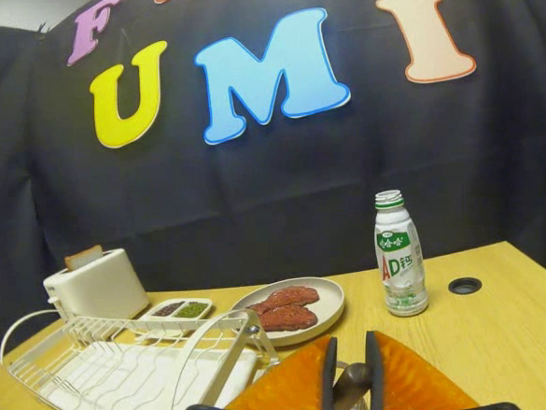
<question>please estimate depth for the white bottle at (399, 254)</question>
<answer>About 36.0 cm.</answer>
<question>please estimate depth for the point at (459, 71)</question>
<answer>About 50.7 cm.</answer>
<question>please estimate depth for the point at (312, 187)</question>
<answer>About 63.8 cm.</answer>
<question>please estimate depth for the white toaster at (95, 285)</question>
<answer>About 53.8 cm.</answer>
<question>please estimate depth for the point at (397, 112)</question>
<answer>About 56.2 cm.</answer>
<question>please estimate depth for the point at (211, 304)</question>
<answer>About 58.1 cm.</answer>
